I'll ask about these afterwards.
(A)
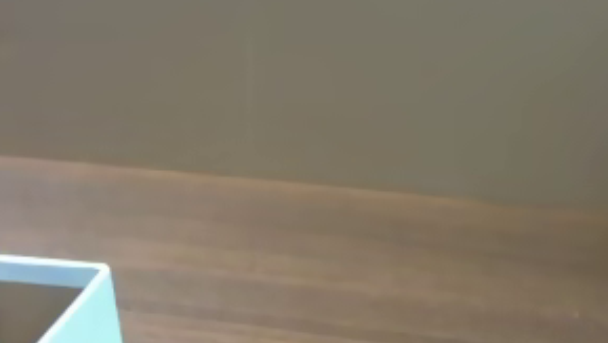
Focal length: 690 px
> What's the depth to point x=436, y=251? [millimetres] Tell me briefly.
Somewhere near 523mm.
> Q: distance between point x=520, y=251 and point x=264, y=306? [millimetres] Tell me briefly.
I'd say 207mm.
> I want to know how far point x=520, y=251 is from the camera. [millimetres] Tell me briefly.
519mm.
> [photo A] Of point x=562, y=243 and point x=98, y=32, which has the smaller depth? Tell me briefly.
Going with point x=562, y=243.
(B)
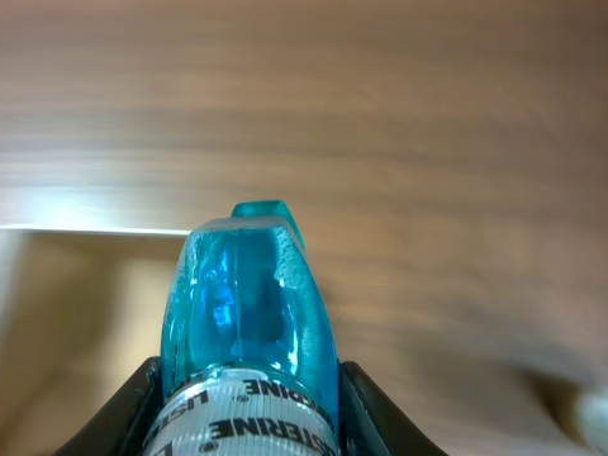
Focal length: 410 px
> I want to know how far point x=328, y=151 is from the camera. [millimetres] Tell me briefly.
It's roughly 410mm from the lens.
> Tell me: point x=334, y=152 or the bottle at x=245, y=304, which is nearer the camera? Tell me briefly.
The bottle at x=245, y=304 is closer to the camera.
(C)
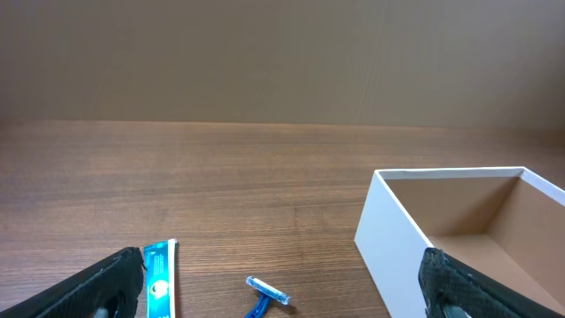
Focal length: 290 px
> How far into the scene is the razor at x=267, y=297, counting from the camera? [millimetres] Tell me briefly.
266mm.
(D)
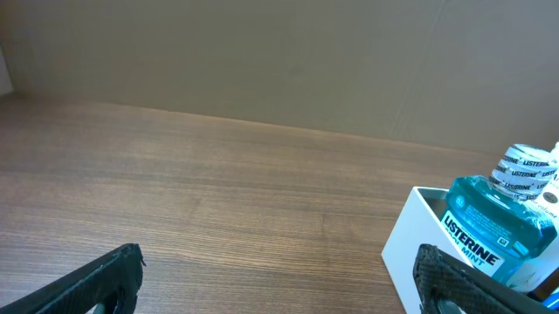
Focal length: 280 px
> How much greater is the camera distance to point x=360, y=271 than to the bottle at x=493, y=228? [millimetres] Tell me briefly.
About 88mm further away.
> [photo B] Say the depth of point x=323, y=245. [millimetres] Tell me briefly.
Close to 384mm.
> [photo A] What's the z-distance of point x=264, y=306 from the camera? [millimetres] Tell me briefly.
Estimated at 461mm.
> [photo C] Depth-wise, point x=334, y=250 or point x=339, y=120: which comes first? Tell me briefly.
Going with point x=334, y=250.
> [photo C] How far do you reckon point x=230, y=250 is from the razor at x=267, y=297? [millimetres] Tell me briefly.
Estimated: 72mm.
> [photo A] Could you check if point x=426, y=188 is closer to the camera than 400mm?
Nope.
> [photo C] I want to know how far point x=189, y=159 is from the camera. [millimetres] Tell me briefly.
Somewhere near 475mm.
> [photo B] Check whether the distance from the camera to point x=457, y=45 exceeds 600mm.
Nope.
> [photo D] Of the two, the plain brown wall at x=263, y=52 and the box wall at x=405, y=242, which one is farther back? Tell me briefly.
I'd go with the plain brown wall.
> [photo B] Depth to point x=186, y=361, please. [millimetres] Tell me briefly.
Depth: 78mm.
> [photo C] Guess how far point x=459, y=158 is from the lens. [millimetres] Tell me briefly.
555mm.
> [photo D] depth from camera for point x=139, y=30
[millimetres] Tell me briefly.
I'd estimate 521mm.
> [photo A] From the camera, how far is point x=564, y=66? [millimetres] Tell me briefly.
544mm from the camera.
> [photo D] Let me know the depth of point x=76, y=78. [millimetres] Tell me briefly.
Depth: 569mm.
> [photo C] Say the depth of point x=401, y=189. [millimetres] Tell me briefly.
Its depth is about 306mm.
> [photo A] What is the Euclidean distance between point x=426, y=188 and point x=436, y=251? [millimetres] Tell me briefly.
Just about 109mm.
